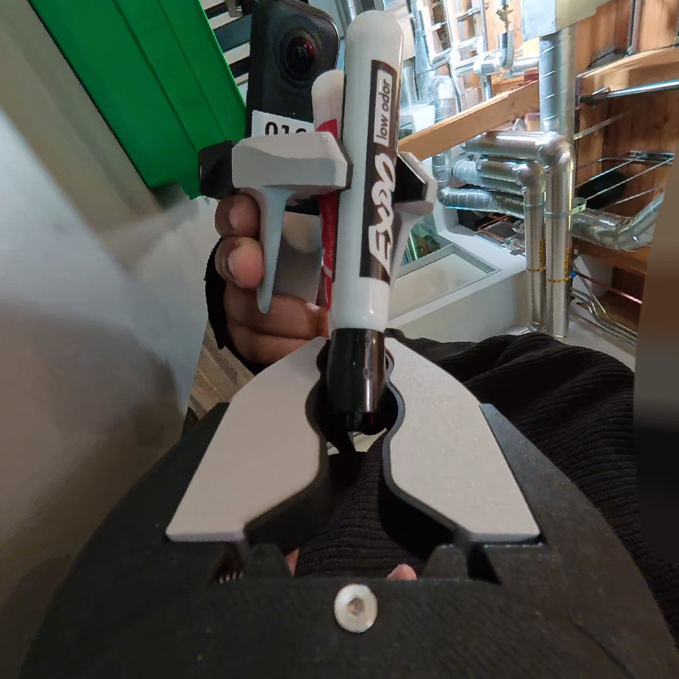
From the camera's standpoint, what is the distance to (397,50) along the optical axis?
111mm

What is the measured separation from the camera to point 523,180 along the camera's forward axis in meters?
2.61

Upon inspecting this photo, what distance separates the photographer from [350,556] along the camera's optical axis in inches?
8.27

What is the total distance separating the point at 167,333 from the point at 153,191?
0.547 ft

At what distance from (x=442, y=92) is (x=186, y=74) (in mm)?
4191

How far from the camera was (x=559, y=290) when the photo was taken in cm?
276.2

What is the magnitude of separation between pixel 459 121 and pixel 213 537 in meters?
3.28

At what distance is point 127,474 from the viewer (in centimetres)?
14.2

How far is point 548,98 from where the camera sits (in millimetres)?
2399

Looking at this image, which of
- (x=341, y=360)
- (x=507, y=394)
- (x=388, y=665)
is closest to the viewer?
(x=388, y=665)

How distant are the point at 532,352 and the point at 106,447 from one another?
33.6 cm

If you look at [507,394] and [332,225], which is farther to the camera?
[507,394]

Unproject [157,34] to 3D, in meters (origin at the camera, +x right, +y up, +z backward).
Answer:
(-0.124, 0.209, -0.273)

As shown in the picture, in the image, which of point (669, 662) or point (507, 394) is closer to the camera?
point (669, 662)

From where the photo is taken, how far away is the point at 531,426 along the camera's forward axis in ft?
0.91

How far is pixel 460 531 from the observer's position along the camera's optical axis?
60mm

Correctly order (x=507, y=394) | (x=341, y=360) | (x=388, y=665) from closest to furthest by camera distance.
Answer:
(x=388, y=665) → (x=341, y=360) → (x=507, y=394)

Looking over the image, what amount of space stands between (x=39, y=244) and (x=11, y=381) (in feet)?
0.23

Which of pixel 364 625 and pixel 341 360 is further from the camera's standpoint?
pixel 341 360

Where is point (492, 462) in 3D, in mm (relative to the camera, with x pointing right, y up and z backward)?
(34, -27, -73)

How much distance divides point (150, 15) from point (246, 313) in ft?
0.76

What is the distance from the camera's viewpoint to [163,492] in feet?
0.23

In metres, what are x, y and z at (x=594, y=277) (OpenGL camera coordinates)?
(2.323, 0.543, -3.124)
